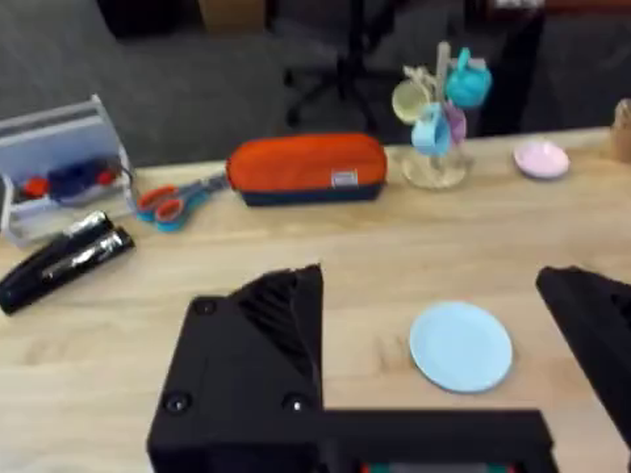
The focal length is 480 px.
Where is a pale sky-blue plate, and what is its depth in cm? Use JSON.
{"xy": [462, 347], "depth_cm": 55.5}
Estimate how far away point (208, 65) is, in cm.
286.7
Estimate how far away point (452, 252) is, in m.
0.653
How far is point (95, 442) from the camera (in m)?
0.518
